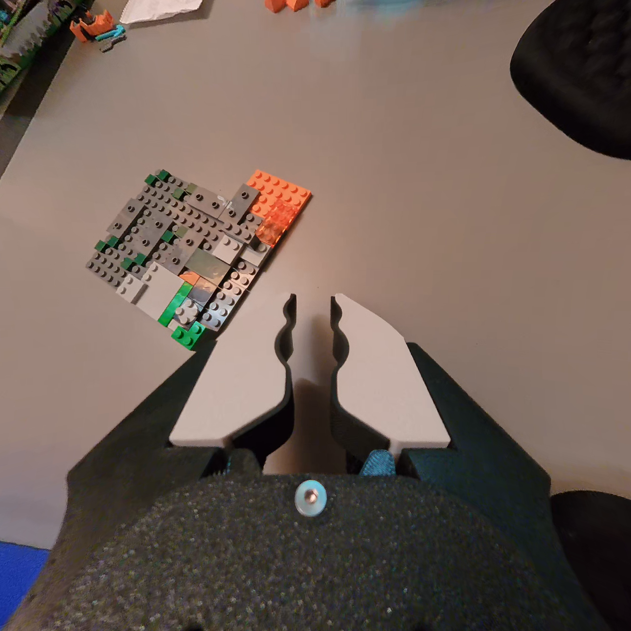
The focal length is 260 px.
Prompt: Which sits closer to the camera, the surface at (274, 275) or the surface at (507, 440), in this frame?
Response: The surface at (507, 440).

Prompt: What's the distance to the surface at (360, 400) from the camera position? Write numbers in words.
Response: Seventy-three millimetres.

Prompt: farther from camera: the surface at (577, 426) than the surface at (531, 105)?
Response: No.

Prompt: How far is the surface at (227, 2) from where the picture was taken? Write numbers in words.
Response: Two hundred sixty millimetres.

